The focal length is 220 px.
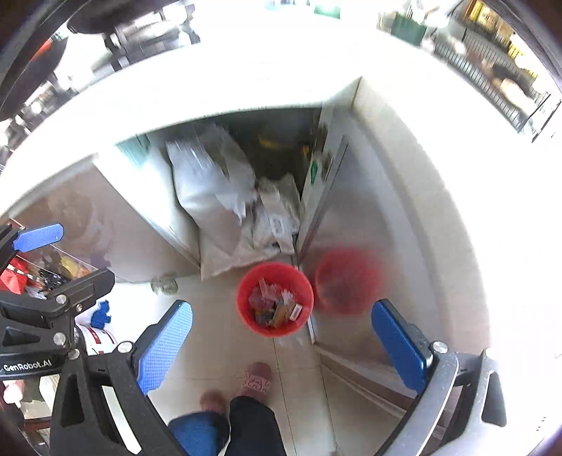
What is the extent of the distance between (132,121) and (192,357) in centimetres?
86.3

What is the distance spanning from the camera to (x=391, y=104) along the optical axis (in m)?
0.131

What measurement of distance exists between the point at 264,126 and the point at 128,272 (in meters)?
0.664

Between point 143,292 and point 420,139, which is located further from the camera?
point 143,292

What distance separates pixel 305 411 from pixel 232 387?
1.026 ft

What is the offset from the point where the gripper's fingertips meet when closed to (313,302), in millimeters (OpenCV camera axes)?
(87, 148, 469)

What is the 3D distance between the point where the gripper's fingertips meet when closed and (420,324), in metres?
0.117

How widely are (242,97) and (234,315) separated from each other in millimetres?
796

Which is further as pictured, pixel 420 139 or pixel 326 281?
pixel 326 281

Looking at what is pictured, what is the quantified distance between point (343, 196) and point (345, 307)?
0.204m

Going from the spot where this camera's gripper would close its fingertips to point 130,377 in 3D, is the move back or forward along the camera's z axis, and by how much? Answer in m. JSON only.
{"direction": "back", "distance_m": 0.083}

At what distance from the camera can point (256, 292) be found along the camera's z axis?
2.391ft

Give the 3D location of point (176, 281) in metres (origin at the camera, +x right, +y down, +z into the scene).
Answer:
(-0.462, 0.187, 0.841)

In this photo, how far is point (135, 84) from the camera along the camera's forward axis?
0.457 ft

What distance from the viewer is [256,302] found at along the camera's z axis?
0.722m

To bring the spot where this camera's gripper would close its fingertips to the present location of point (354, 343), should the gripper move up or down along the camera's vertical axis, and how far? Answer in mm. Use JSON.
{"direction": "down", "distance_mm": 150}

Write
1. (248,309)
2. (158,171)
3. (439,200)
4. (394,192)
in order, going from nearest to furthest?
1. (439,200)
2. (394,192)
3. (158,171)
4. (248,309)

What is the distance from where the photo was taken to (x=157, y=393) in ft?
2.095

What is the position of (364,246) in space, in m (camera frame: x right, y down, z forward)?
(0.101, 0.009, 0.251)

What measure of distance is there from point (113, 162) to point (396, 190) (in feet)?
1.243

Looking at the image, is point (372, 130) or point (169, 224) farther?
point (169, 224)

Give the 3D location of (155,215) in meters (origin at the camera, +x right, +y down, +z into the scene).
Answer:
(-0.273, -0.049, 0.398)

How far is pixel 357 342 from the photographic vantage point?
318mm

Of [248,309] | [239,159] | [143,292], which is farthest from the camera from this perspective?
[143,292]

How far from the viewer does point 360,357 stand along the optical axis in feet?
1.007

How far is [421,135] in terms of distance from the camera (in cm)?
11.7

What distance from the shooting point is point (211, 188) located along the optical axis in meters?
0.466
